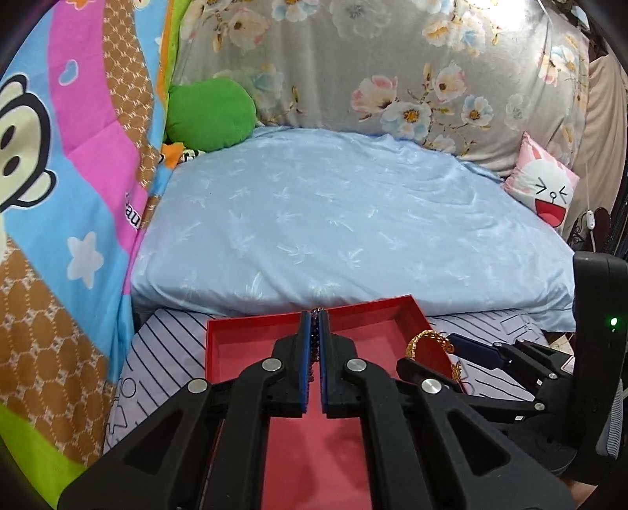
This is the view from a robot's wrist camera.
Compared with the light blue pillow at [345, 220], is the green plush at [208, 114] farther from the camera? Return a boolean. True
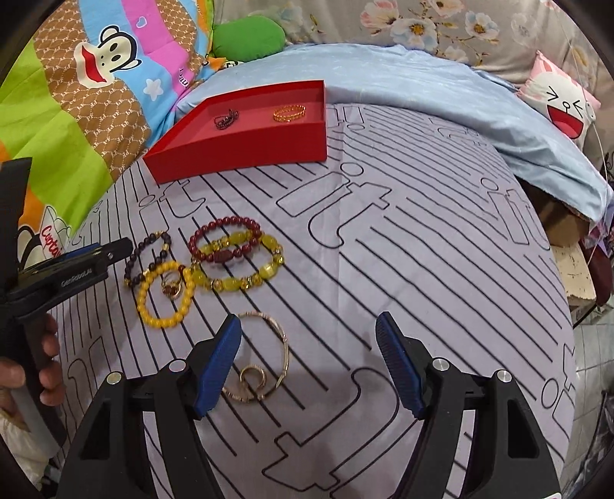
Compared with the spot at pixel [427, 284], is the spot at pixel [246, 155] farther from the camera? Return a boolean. True
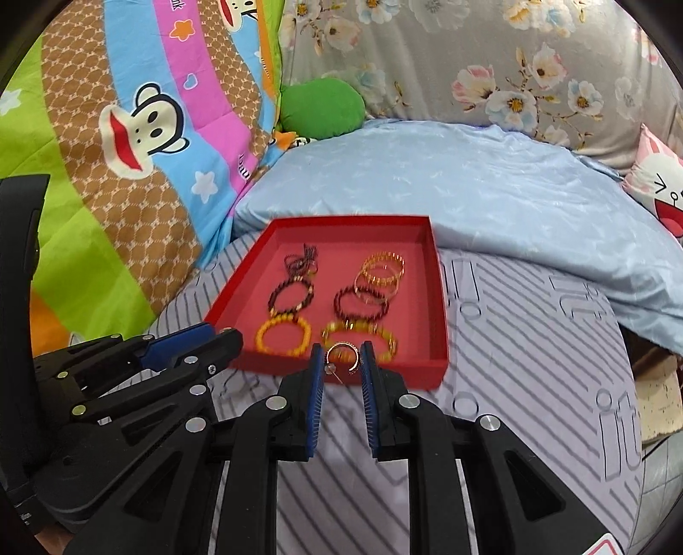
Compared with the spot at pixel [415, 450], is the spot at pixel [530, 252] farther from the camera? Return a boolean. True
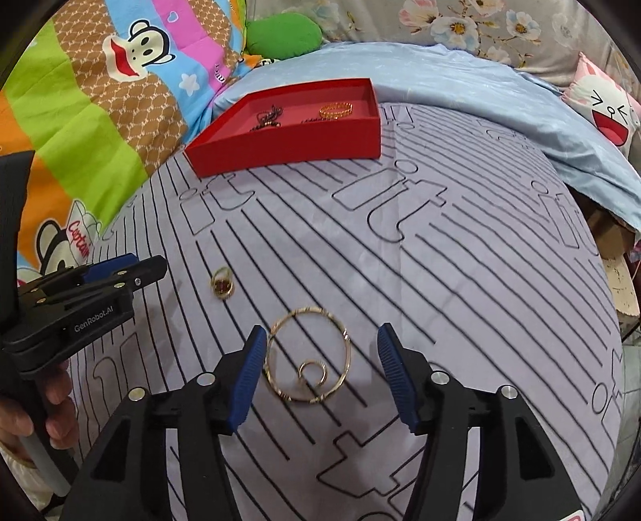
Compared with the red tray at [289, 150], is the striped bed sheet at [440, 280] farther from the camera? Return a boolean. False
